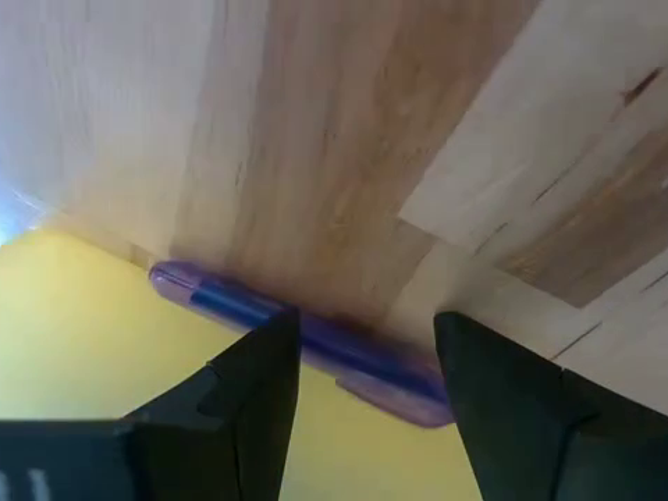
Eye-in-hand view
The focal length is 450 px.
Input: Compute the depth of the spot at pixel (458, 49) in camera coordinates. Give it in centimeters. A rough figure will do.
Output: Around 6cm.
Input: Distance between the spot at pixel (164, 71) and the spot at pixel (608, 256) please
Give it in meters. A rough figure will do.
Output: Looks like 0.08m.
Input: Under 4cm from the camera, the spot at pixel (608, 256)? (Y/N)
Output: N
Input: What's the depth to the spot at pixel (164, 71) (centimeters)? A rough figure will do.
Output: 8cm.
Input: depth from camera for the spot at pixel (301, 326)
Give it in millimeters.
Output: Estimated at 107mm.
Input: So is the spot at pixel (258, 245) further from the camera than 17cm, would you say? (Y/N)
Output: N
